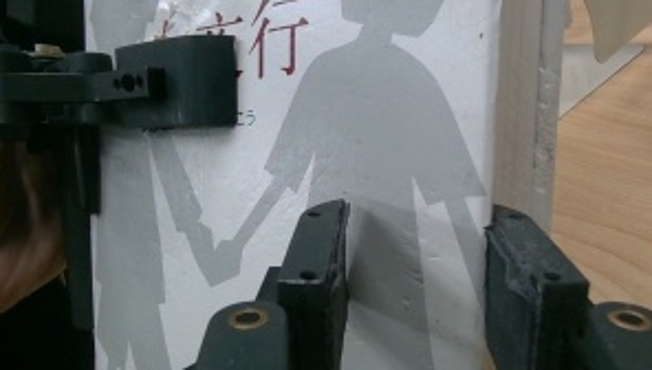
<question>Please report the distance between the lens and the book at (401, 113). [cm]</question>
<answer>9.3 centimetres, roughly.</answer>
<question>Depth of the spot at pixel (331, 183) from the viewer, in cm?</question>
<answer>It's 10.3 centimetres away.</answer>
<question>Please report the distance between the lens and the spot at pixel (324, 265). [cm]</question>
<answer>About 7.4 centimetres.</answer>
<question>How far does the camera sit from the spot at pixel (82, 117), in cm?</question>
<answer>16.1 centimetres or so.</answer>
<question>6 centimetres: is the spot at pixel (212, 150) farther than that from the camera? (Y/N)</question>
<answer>Y</answer>
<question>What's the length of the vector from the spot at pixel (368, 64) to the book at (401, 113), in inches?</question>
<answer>0.5 inches</answer>
